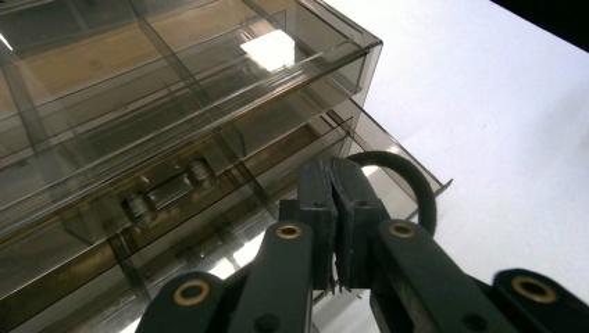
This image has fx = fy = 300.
Along the camera's viewing axis, the spot at pixel 57,196 is 9cm out.
Looking through the camera, the spot at pixel 459,160 is about 24cm away.
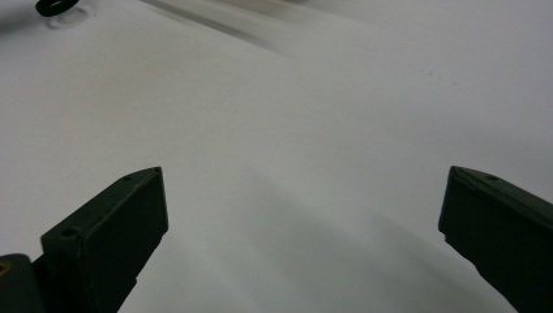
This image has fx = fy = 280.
Along the camera's viewing axis, the spot at pixel 330,185 is 14cm out.
Looking through the camera, the spot at pixel 140,119 is about 19cm away.
